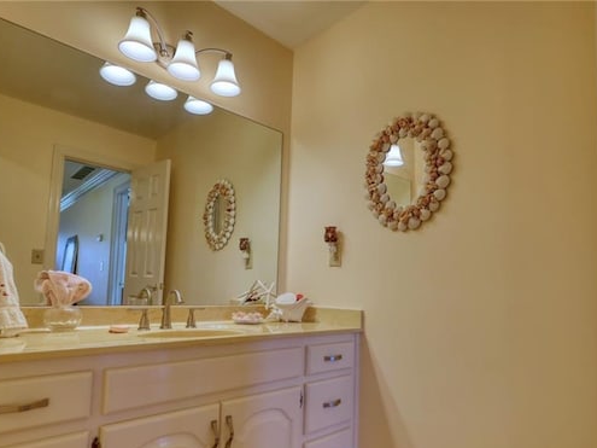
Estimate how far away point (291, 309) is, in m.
2.037
